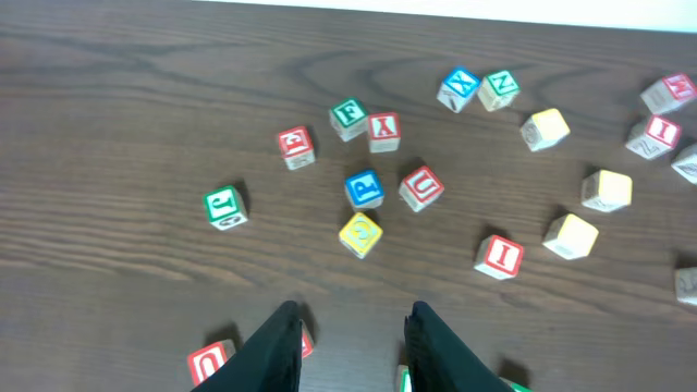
Where should a robot be, left or right of the block at (572,234), to pull it away from the side edge of the picture it's nearest? Left.
If the photo were rotated 180 degrees, which side would the block at (572,234) end up on, right or left? Left.
Viewed upside down, would the block at (572,234) look higher in the photo than the wooden cube at (655,136)? Yes.
Is the gripper's right side, from the camera's view, the side facing the wooden cube at (655,136)? Yes.
